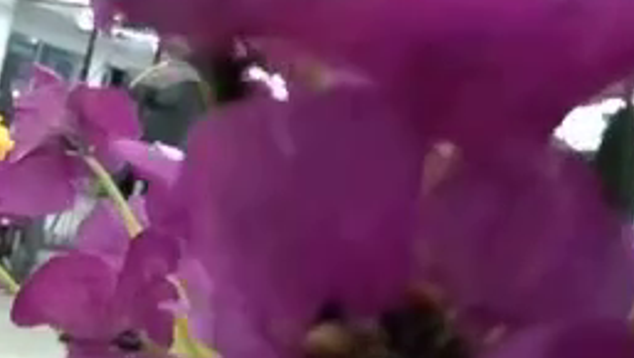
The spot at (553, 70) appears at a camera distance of 8.2 cm.
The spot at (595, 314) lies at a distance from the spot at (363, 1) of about 4.1 cm.
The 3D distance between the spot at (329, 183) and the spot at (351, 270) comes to 0.9 cm.
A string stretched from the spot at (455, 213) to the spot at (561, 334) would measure 1.7 cm.
